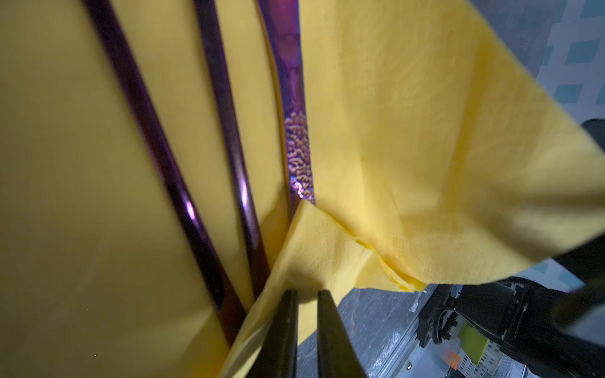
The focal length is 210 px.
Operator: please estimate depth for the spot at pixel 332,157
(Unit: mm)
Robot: 86 millimetres
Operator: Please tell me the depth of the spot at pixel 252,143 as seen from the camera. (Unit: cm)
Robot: 6.7 centimetres
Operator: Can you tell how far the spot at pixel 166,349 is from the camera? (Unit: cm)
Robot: 6.8 centimetres
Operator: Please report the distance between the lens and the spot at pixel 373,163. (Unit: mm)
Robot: 93 millimetres
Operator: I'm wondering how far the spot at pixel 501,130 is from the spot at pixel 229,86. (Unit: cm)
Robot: 8.5 centimetres
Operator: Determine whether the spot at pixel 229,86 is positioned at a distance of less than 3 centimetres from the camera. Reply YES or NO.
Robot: NO
